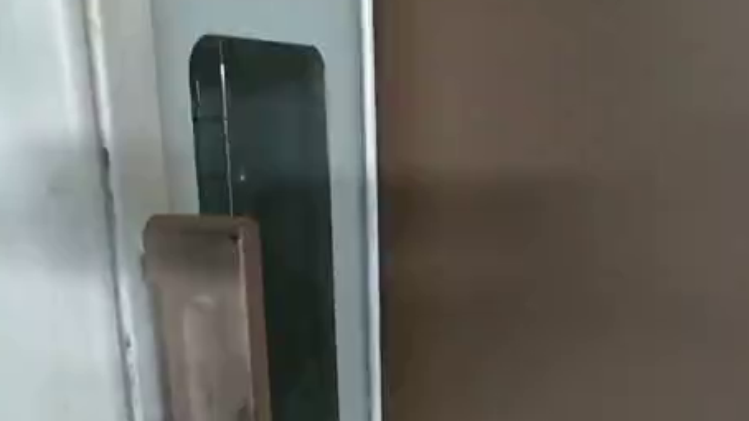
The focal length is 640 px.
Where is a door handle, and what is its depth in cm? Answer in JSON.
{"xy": [198, 322], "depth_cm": 15.0}
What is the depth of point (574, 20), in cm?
25.9
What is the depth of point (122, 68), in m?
0.141
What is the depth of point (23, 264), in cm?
14.5
